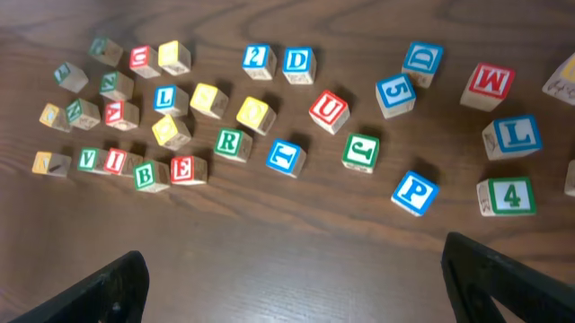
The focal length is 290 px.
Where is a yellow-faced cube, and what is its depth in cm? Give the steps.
Pixel: (256, 115)
Opposite edges: (242, 107), (272, 123)
Apparent span = sqrt((272 - 242)^2 + (123 - 107)^2) = 34 px
Physical span ≈ 3.9 cm
Distance = focal length * physical span / apparent span = 290 * 3.9 / 34 = 33.3 cm
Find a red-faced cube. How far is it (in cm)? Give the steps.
Pixel: (330, 109)
Opposite edges: (320, 125), (340, 98)
Apparent span = sqrt((340 - 320)^2 + (125 - 98)^2) = 34 px
Physical span ≈ 3.5 cm
Distance = focal length * physical span / apparent span = 290 * 3.5 / 34 = 29.9 cm
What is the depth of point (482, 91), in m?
0.259
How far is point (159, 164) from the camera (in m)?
0.363
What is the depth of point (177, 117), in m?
0.392
